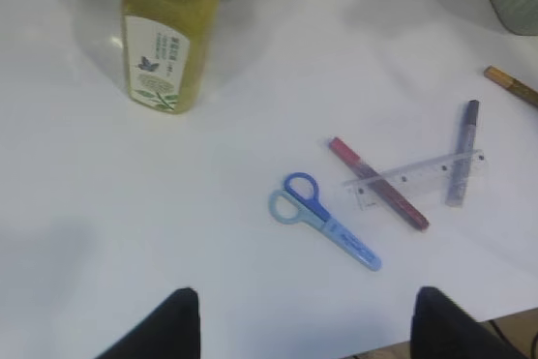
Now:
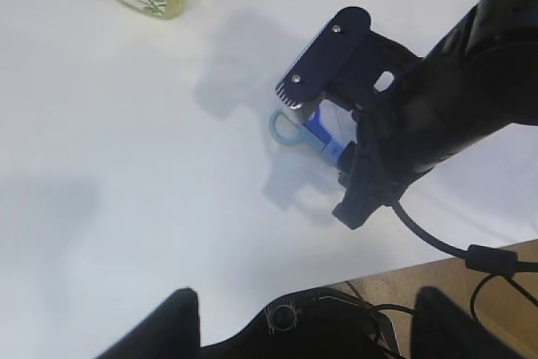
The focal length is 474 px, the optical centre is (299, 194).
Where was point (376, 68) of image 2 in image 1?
moved
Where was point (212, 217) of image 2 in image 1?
[216, 296]
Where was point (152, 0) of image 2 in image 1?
[163, 99]
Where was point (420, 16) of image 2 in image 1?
[407, 101]
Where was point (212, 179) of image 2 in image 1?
[217, 259]
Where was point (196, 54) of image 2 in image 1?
[202, 143]
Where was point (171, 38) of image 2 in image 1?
[180, 129]
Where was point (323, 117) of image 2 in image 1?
[322, 196]
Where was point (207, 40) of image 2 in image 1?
[212, 130]
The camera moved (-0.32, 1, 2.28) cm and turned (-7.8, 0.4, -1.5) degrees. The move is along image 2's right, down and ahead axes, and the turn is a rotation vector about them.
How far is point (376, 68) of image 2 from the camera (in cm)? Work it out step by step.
Same point in image 1: it moved, so can't triangulate
Estimated depth ≈ 27.8 cm
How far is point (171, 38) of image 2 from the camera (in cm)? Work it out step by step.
Same point in image 1: (180, 129)
Lens distortion: small
Corrected for the turn = (180, 129) rotated by (7.8, -0.4, 1.5) degrees = (176, 58)
Parallax in y = 58 - 38 = 20 px
Pixels from centre = 58 - 194 = -136 px
Depth = (focal length · move down - pixels from centre · move ahead) / parallax = (474 · 1 - (-136) · 2.28) / 20 = (474 - (-310.08)) / 20 = 784.08 / 20 = 39.2 cm
